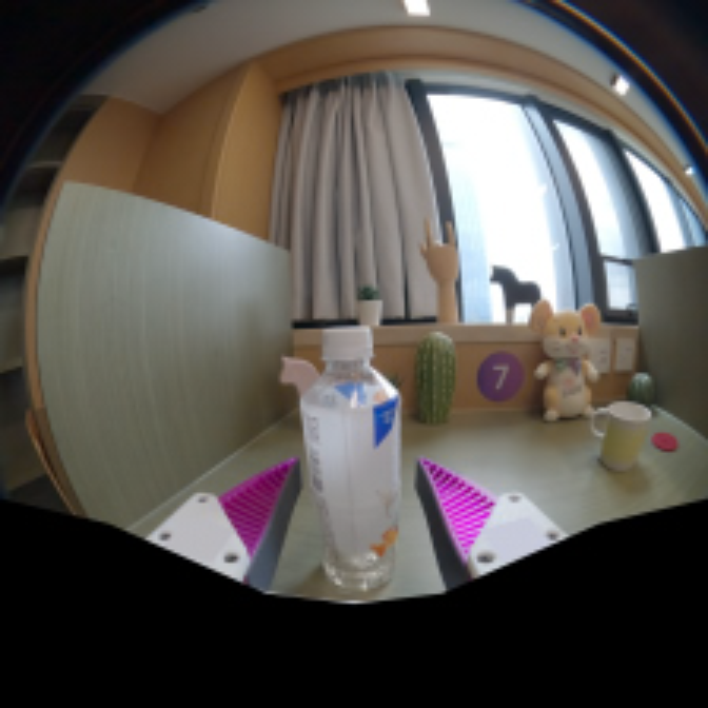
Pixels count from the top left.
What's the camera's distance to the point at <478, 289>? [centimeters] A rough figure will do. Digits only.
114
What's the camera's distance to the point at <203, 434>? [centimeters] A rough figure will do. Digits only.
36
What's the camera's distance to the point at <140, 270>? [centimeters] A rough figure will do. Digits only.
24
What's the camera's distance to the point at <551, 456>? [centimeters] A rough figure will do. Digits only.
33
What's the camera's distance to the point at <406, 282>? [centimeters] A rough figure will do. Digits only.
91
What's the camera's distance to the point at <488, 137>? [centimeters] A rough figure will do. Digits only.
100
